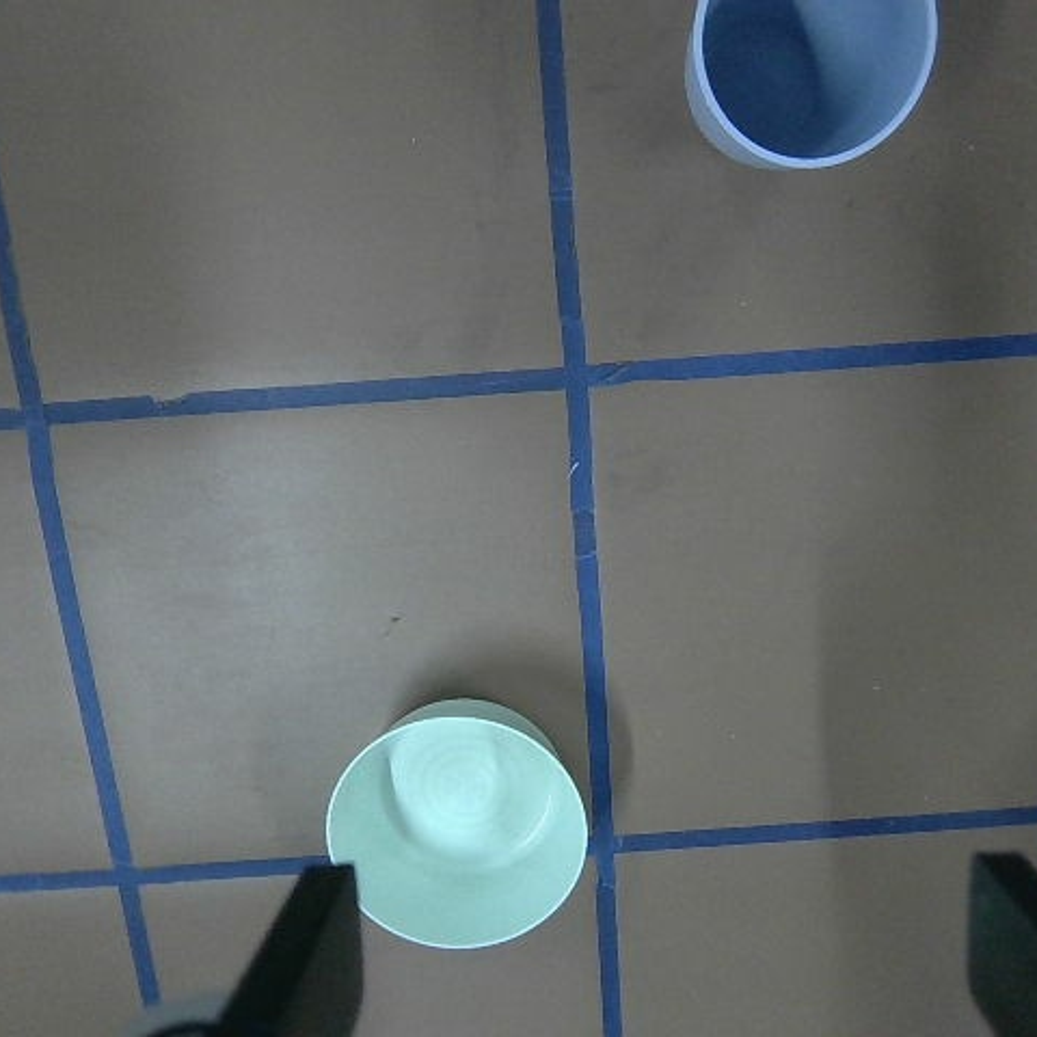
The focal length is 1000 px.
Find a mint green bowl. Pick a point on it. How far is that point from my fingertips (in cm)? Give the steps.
Where the fingertips would meet: pixel (657, 880), depth ≈ 16.0 cm
Mint green bowl: pixel (456, 819), depth ≈ 50.2 cm
Forward = object depth - fingertip depth = 50.2 - 16.0 = 34.2 cm
Right of the fingertips ≈ -7.5 cm
Down from the fingertips ≈ 9.3 cm
Total distance = √(forward² + right² + down²) = √(34.2² + (-7.5)² + 9.3²) = 36.2 cm
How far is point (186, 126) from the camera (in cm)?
41.9
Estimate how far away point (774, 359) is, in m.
0.45
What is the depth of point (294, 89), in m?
0.42
